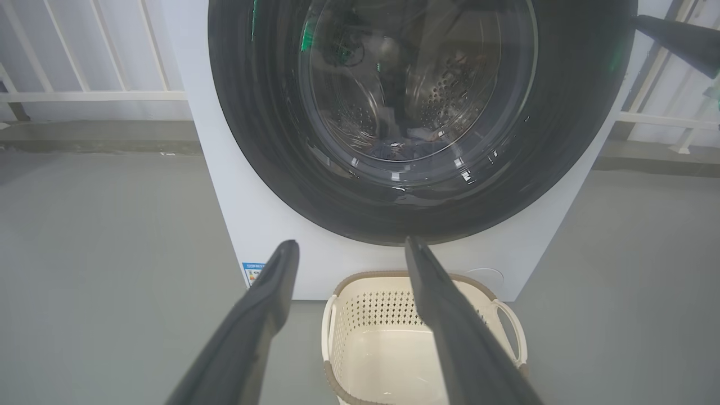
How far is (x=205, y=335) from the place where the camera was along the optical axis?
51.8 cm

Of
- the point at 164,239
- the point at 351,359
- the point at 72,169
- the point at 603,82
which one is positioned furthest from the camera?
the point at 72,169

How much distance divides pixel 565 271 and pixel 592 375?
10.57 inches

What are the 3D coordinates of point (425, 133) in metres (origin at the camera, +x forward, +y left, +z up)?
(0.400, -0.096, 0.096)

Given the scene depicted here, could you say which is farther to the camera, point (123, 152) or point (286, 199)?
point (123, 152)

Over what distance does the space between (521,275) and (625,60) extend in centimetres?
40.0

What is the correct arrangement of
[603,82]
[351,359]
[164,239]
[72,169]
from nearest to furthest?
[603,82], [351,359], [164,239], [72,169]

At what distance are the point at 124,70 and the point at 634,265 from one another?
5.820ft

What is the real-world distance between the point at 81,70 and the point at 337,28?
1.27m

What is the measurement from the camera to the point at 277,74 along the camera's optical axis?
33.4 cm

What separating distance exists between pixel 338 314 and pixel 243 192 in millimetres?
252

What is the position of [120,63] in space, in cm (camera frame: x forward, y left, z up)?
(97.4, 88.9, 50.6)

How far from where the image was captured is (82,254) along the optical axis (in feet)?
2.27

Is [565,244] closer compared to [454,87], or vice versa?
[454,87]

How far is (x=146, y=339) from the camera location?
1.678ft

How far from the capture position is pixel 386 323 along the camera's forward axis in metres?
0.55

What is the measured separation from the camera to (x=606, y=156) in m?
1.15

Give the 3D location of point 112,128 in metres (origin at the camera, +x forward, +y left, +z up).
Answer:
(1.154, 1.078, 0.308)

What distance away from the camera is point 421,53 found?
339 mm

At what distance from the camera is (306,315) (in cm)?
56.8

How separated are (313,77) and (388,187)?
0.613ft

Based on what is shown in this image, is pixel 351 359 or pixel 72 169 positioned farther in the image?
pixel 72 169

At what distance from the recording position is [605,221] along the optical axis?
0.86m
